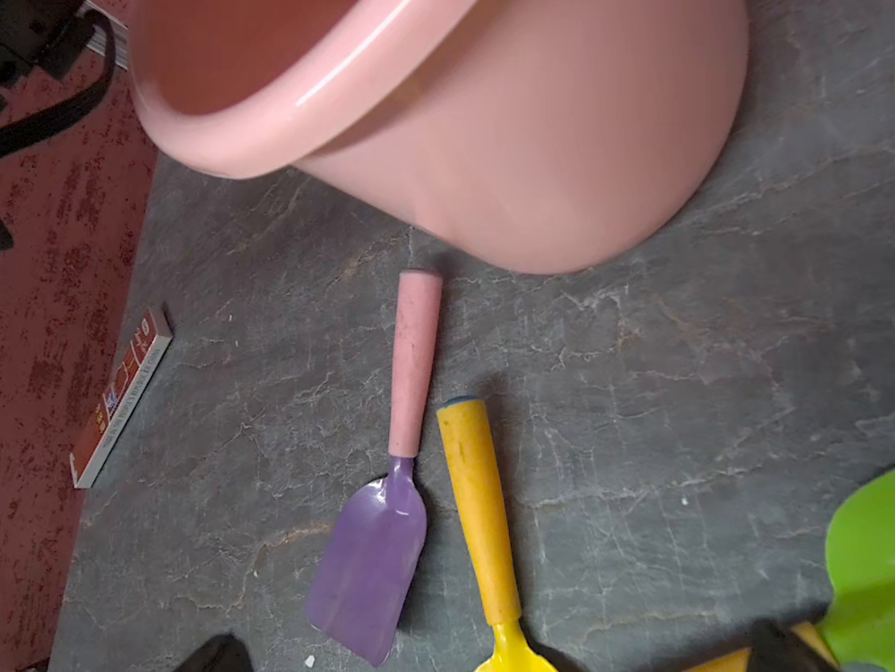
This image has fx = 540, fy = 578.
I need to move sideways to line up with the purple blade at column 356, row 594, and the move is 8 centimeters left.
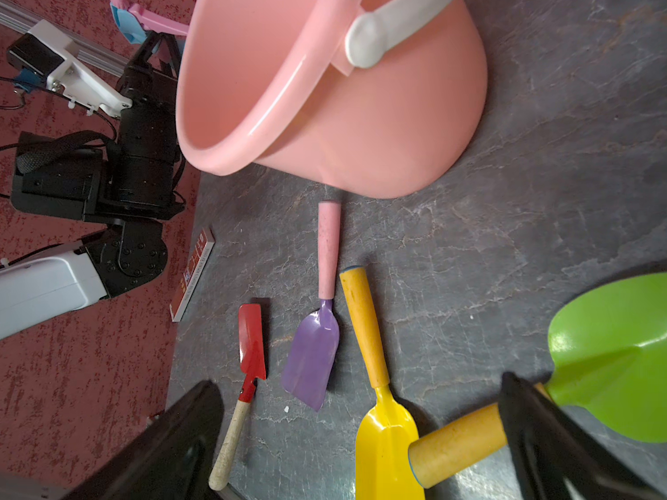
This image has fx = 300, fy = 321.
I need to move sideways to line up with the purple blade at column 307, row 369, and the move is 6 centimeters left.
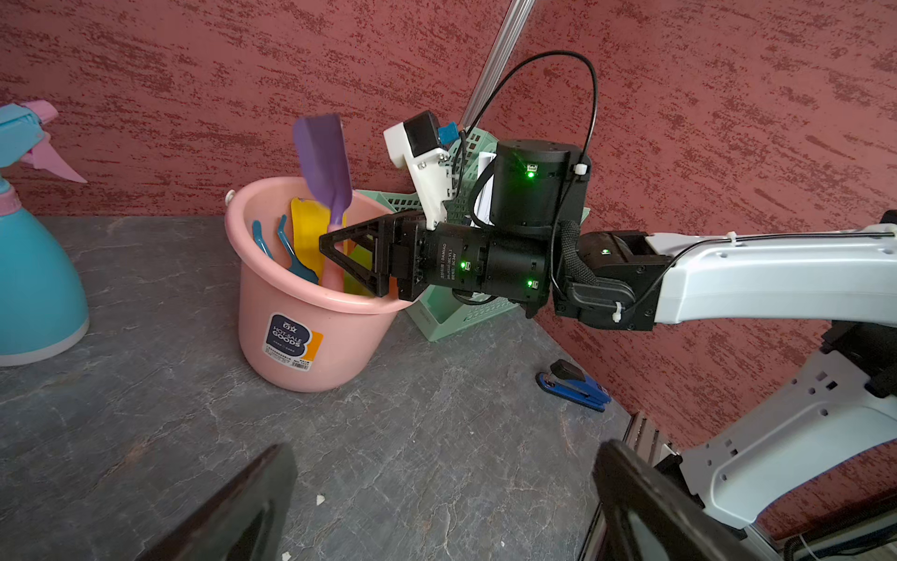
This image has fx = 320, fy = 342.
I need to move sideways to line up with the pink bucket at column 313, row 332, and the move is 13 centimeters left.
